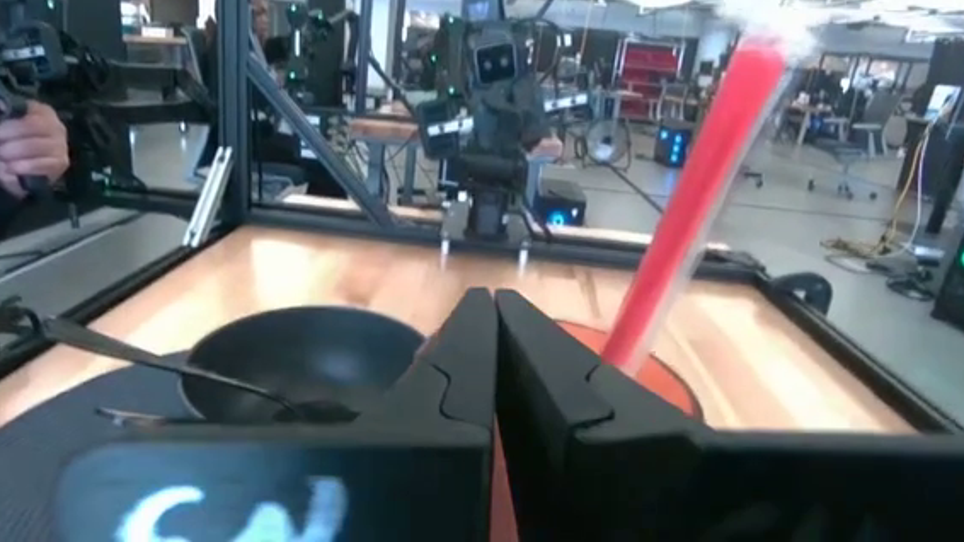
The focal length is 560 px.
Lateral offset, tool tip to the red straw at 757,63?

Right: 3.2 cm

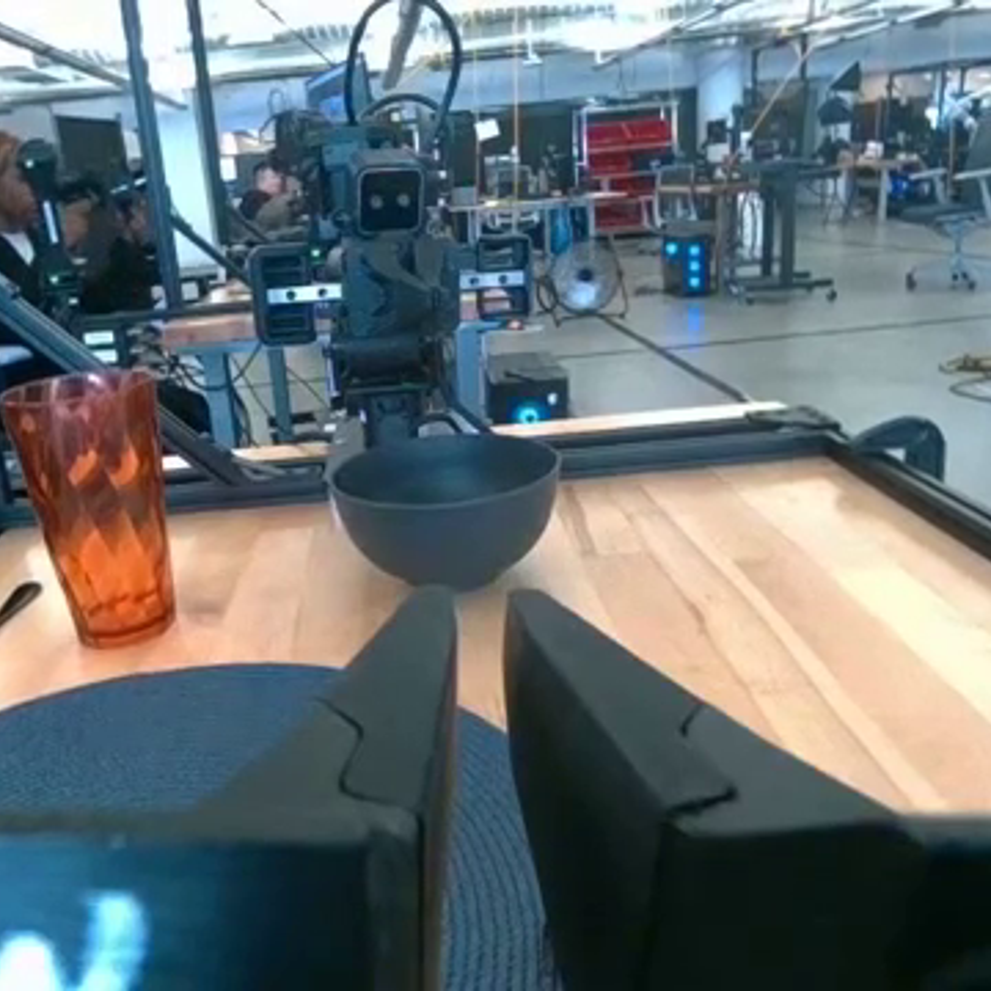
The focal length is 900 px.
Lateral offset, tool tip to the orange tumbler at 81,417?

Left: 18.8 cm

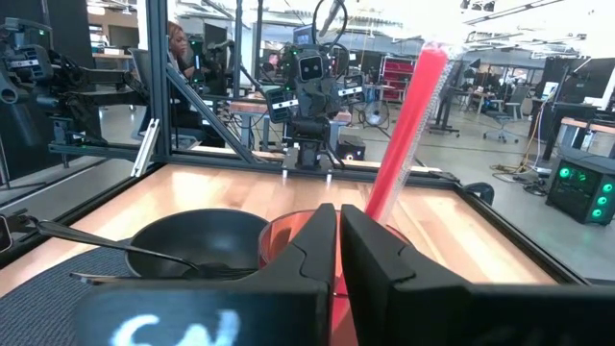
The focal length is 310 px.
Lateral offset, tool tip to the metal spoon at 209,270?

Left: 11.9 cm

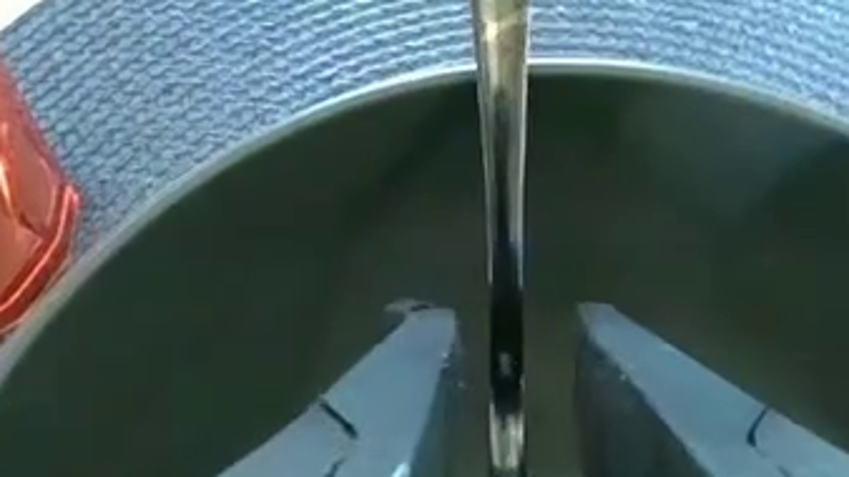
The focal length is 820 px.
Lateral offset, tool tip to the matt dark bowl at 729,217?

Right: 3.5 cm

